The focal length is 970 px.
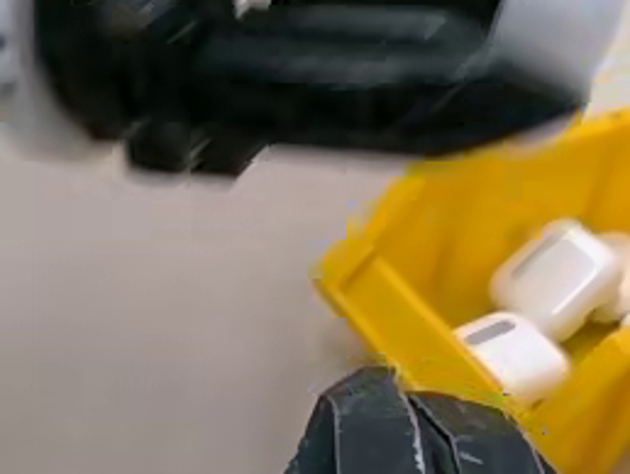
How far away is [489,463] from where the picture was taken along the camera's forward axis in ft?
0.241

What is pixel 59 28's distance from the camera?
0.679 feet

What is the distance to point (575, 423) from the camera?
0.999ft

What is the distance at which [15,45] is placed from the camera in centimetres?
20.6

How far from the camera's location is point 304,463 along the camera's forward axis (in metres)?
0.074

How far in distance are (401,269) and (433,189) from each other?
3.4 cm

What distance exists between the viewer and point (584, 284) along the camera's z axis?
15.10 inches

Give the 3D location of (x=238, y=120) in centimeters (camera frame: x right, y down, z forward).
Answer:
(-1.5, -2.3, 19.8)

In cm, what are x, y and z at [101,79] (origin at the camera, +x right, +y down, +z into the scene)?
(-4.5, -3.2, 20.7)

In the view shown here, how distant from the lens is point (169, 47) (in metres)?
0.197

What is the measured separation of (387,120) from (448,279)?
0.221m

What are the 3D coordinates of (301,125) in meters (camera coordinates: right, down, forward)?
(-0.003, -0.021, 0.193)

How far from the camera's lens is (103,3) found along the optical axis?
0.664ft

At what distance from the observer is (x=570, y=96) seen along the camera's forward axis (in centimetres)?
18.2

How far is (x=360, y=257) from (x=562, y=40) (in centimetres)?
19.1

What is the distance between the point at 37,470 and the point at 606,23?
0.229m
